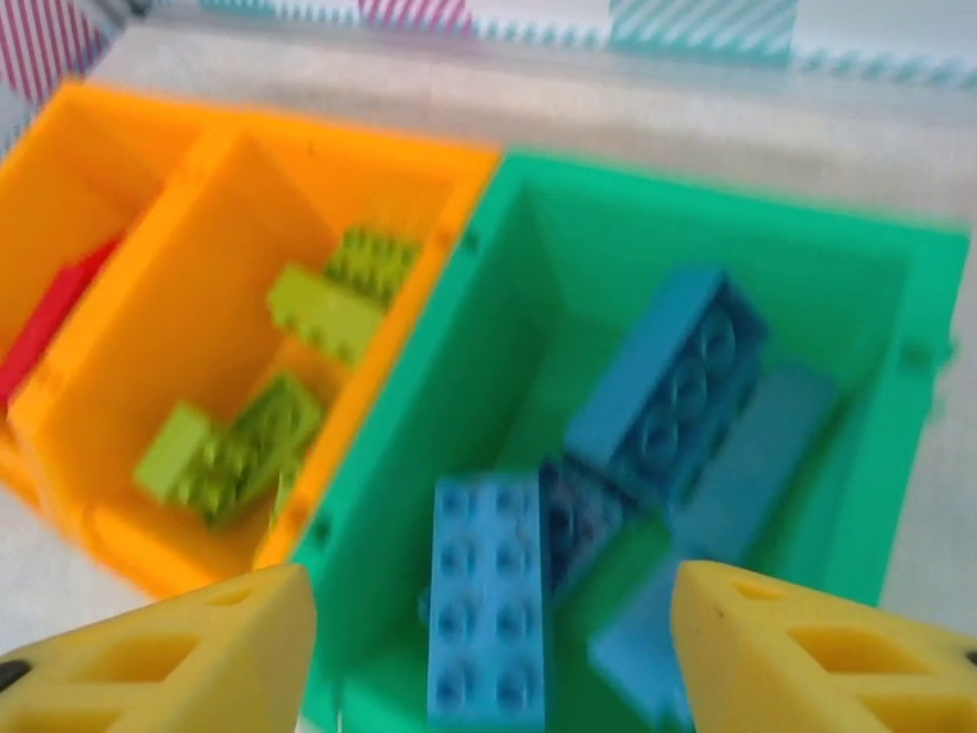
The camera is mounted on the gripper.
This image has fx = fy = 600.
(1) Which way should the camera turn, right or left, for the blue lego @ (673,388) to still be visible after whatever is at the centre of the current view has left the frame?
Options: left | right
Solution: right
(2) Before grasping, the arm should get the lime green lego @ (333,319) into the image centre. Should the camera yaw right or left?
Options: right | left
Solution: left
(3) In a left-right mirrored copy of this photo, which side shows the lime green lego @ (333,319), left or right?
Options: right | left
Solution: right
